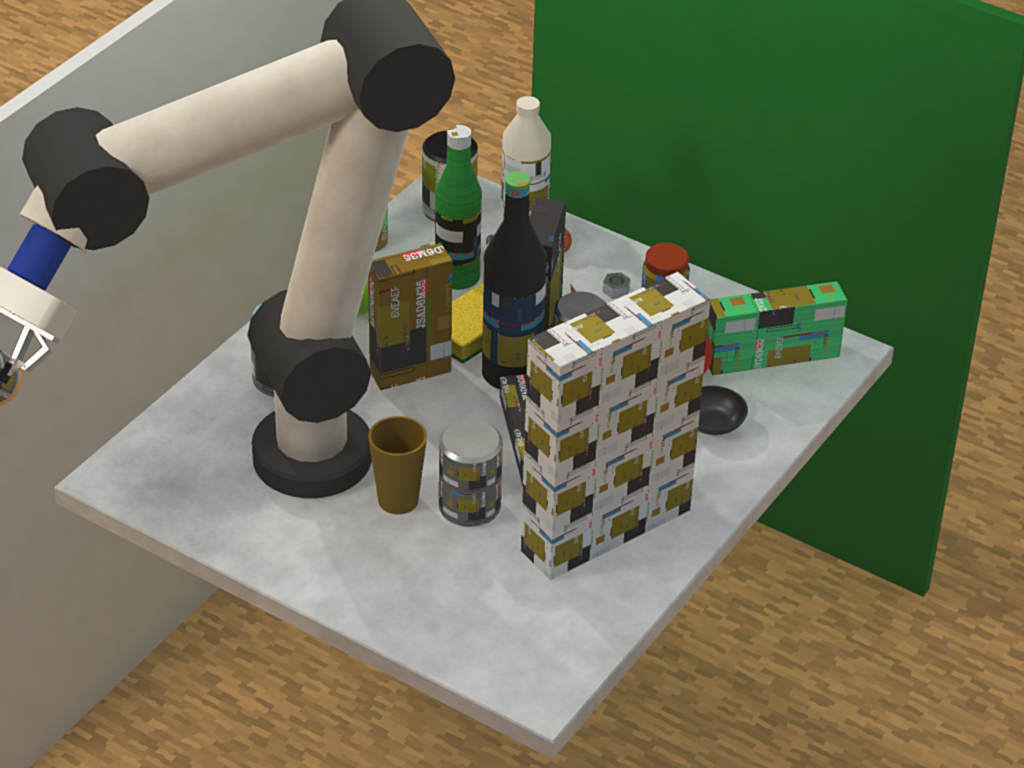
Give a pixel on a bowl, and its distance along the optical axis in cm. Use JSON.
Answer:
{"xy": [721, 410], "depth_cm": 321.2}

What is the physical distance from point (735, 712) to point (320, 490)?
3.038 feet

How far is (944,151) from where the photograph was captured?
11.243 ft

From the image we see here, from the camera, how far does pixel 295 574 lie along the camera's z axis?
298.6cm

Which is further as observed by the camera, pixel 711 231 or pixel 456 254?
pixel 711 231

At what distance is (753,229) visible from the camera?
3696mm

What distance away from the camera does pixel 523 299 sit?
314.2 cm

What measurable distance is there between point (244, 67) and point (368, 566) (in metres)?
0.770

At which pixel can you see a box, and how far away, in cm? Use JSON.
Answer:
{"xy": [612, 423], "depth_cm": 288.9}

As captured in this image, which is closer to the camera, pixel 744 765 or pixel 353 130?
pixel 353 130

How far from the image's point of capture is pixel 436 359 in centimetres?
323.7

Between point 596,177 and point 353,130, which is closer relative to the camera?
point 353,130

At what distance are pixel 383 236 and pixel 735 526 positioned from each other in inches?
26.59

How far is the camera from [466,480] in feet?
9.835

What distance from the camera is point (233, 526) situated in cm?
304.4

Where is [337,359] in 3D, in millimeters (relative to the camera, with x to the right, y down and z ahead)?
(-200, -28, 2965)

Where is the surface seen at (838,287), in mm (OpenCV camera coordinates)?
(410, -121, 3257)

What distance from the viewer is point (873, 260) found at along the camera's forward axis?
3.601 metres

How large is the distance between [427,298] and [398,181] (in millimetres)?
1536
